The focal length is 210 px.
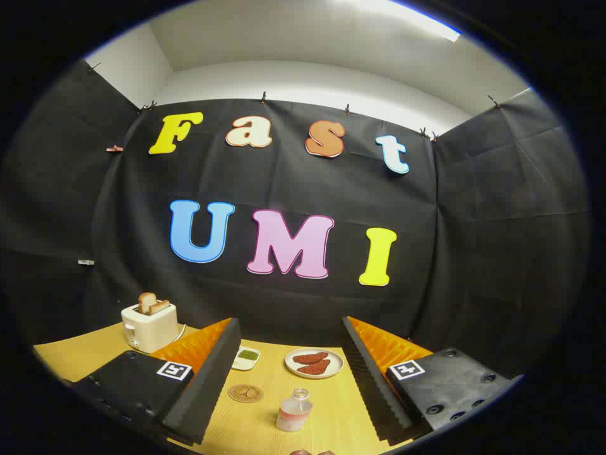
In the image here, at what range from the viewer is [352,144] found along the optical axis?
0.968 metres

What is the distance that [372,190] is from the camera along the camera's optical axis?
932 mm

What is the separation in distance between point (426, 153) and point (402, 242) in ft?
2.222

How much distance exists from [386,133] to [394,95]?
632 mm

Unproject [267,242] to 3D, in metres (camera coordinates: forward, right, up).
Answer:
(0.833, -0.143, -0.072)

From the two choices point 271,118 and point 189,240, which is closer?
point 189,240

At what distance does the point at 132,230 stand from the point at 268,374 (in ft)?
3.147

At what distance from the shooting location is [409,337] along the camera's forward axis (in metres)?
0.846

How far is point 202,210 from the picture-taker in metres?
0.831

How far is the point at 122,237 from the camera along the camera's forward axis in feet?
2.513

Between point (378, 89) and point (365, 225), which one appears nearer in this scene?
point (365, 225)

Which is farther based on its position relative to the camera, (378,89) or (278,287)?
(378,89)

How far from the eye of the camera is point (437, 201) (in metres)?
0.984

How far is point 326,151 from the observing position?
0.947 m

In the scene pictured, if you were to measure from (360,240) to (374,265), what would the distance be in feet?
0.476

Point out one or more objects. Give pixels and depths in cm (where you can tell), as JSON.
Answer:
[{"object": "cream toaster", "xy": [150, 325], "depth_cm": 42.0}, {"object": "wooden table", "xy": [264, 430]}, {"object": "round brown coaster", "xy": [245, 393]}, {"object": "white plate", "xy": [315, 363], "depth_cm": 55.2}, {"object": "small clear bottle", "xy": [293, 411]}, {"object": "small white dish", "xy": [246, 357], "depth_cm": 52.5}]

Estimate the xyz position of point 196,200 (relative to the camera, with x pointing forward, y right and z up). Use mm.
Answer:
(837, -475, 146)

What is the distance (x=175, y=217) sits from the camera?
81.2cm
